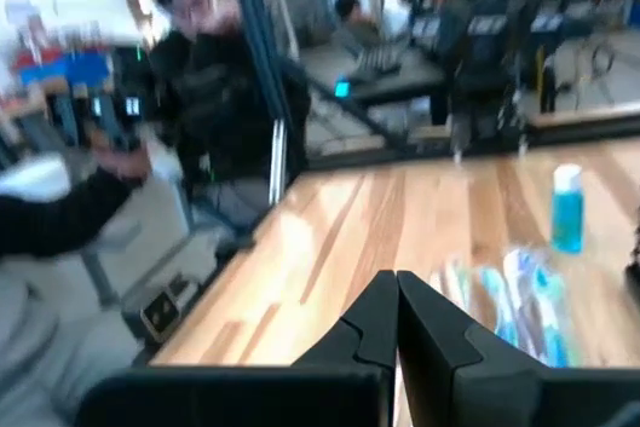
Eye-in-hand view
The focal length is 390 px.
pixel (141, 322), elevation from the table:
4 centimetres.
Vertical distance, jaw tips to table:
20 centimetres.
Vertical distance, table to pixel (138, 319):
4 centimetres.
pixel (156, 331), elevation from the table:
2 centimetres.
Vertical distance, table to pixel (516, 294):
2 centimetres.
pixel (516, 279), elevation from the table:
2 centimetres.
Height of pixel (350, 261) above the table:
0 centimetres.
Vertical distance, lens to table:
28 centimetres.
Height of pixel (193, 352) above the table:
0 centimetres.
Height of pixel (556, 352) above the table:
2 centimetres.
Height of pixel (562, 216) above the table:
4 centimetres.
